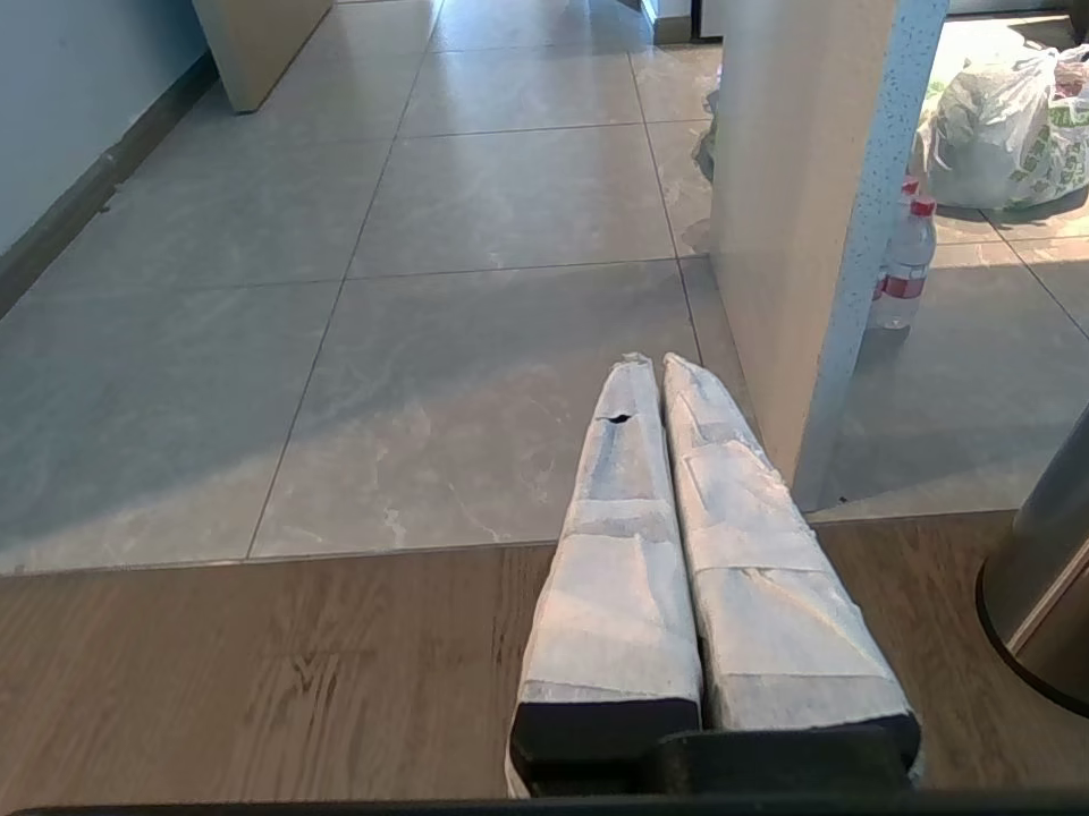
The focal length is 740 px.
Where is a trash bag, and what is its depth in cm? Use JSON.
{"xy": [1018, 134], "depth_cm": 132.0}
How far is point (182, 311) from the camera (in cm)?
132.2
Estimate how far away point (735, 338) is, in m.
1.167
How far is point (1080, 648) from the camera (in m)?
0.695
